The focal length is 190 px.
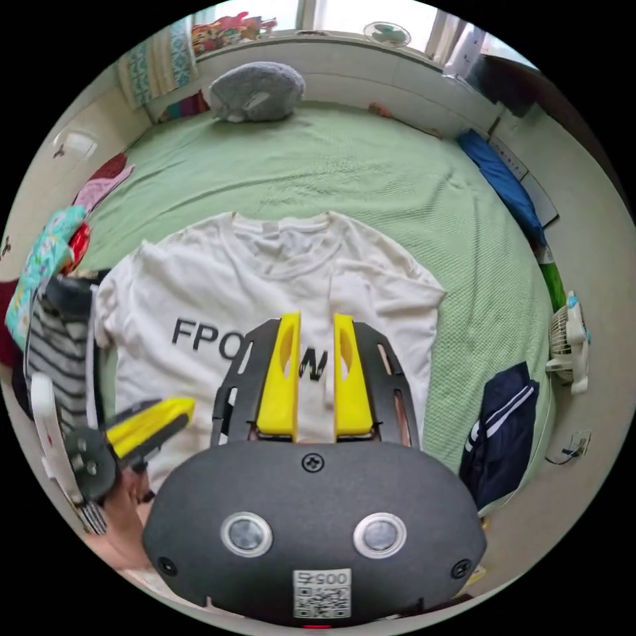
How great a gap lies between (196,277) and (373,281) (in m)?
0.297

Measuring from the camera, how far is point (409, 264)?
0.278 meters

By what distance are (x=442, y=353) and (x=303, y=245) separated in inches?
11.64

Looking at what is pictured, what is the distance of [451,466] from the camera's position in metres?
0.230

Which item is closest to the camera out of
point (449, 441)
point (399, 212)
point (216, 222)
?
point (449, 441)

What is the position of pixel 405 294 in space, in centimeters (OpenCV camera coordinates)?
(14.1, -4.6, 27.6)

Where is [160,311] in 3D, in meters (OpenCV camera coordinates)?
(-0.280, -0.021, 0.263)

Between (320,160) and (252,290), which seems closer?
(252,290)

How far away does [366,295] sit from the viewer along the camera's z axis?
28.1 cm

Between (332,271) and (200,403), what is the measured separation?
0.967 feet

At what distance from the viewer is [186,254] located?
10.90 inches

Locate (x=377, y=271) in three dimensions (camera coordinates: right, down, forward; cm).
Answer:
(10.1, -8.4, 29.2)

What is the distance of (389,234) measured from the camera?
32.3cm

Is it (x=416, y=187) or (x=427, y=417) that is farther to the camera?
(x=416, y=187)

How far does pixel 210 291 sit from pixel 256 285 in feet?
0.262

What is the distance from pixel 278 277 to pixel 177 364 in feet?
0.726

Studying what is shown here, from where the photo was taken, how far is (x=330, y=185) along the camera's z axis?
0.371m

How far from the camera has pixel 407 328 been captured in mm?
262

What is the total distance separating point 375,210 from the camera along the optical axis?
0.344 m

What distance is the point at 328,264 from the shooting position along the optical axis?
0.292m

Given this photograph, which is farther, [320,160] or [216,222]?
[320,160]

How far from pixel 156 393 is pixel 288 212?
41.5cm

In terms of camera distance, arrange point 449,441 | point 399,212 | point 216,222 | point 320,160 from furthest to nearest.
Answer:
point 320,160 → point 399,212 → point 216,222 → point 449,441
